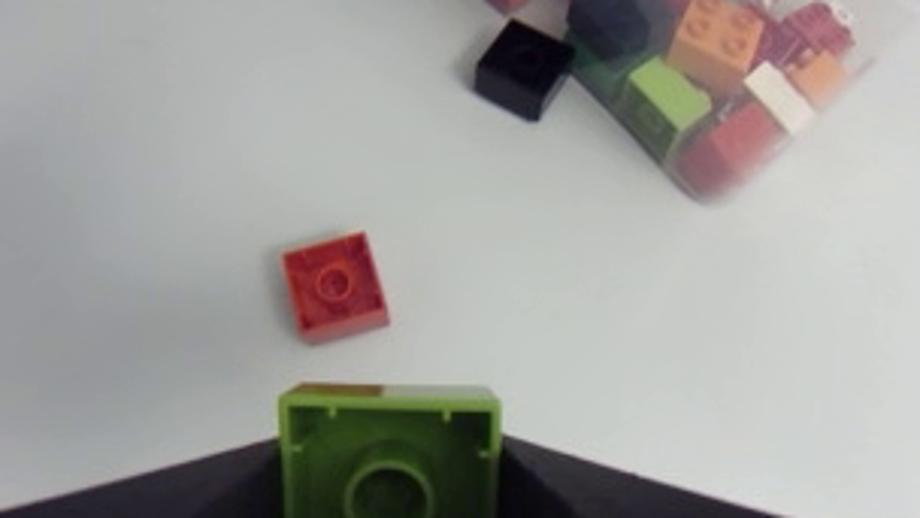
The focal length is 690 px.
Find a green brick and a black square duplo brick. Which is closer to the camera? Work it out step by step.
Green brick: pixel (388, 446), depth: about 9.7 cm
Black square duplo brick: pixel (525, 62), depth: about 27.7 cm
Depths: 9.7 < 27.7
Closer to the camera: green brick
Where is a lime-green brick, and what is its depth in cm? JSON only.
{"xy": [664, 104], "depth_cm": 24.4}
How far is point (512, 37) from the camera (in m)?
0.280
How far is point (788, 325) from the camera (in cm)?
24.9
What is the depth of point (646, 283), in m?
0.259
